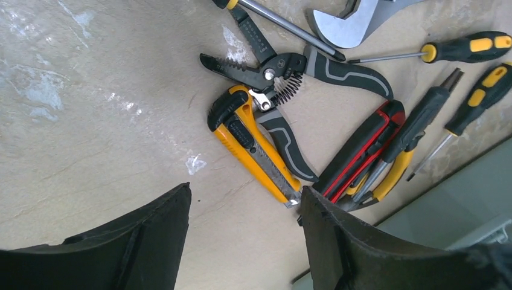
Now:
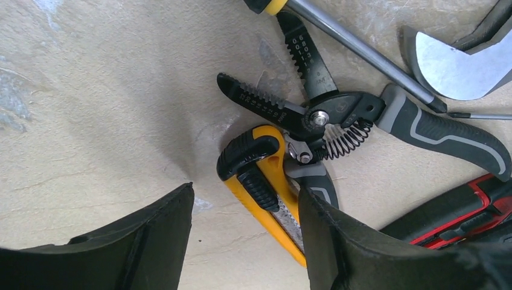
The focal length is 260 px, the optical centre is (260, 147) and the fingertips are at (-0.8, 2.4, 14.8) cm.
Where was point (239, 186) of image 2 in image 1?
[226, 133]
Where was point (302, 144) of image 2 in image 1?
[262, 95]
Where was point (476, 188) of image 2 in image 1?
[380, 112]
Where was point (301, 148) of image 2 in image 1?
[262, 99]
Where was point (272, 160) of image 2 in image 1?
[245, 108]
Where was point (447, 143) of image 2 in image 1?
[350, 78]
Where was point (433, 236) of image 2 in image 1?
[364, 154]
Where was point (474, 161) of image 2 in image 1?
[369, 88]
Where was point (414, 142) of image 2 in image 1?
[330, 81]
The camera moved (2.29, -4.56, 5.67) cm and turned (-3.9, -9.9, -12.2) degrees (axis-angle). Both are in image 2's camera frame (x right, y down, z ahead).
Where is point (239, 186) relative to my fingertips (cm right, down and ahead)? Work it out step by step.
In image 1: (226, 133)
Lens distortion: small
Without the rotation = (226, 133) rotated by (3.9, 9.9, 12.2) degrees = (276, 113)
Shift in y = 113 - 186 = -73 px
Pixels from centre = 113 - 147 = -34 px
Depth = (focal length * move down - pixels from centre * move ahead) / shift = (260 * (-4.56) - (-34) * 5.67) / (-73) = (-1185.6 - (-192.78)) / (-73) = -992.82 / (-73) = 13.6 cm
Right of the camera = (x - centre x) * depth / focal length = (239 - 260) * 13.6 / 260 = -1.1 cm
Down from the camera = (y - centre y) * depth / focal length = (186 - 147) * 13.6 / 260 = 2.0 cm
Offset = (right, down, depth) - fingertips = (-1.1, 2.0, 13.6) - (-0.8, 2.4, 14.8) = (-0.3, -0.4, -1.2) cm
Between the fingers? maybe
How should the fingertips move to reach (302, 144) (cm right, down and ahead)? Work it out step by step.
In image 1: (262, 95)
Lens distortion: small
Without the rotation = (262, 95) rotated by (3.9, 9.9, 12.2) degrees = (321, 82)
Shift in y = 82 - 144 = -62 px
Pixels from centre = 82 - 147 = -65 px
Depth = (focal length * move down - pixels from centre * move ahead) / shift = (260 * (-4.56) - (-65) * 5.67) / (-62) = (-1185.6 - (-368.55)) / (-62) = -817.05 / (-62) = 13.2 cm
Right of the camera = (x - centre x) * depth / focal length = (302 - 260) * 13.2 / 260 = 2.1 cm
Down from the camera = (y - centre y) * depth / focal length = (144 - 147) * 13.2 / 260 = -0.2 cm
Offset = (right, down, depth) - fingertips = (2.1, -0.2, 13.2) - (-0.8, 2.4, 14.8) = (2.9, -2.6, -1.6) cm
Between the fingers? no
